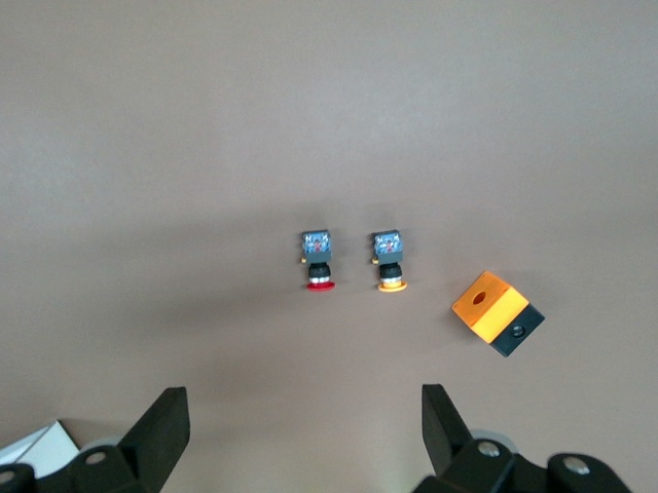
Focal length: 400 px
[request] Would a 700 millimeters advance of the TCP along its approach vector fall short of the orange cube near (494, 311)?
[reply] no
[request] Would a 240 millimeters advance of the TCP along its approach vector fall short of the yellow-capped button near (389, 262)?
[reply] yes
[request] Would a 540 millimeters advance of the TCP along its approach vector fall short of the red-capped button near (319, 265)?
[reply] no
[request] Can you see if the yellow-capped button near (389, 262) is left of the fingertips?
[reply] no
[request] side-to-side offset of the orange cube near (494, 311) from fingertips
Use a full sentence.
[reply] The TCP must translate sideways to align with the orange cube near (494, 311), by 0.213 meters to the right.
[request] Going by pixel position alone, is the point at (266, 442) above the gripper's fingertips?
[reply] No.
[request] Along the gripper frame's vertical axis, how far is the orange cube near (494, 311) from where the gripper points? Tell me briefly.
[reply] You'd move 0.055 meters down.
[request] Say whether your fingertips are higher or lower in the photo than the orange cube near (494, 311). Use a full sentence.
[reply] The fingertips are lower in the photo.
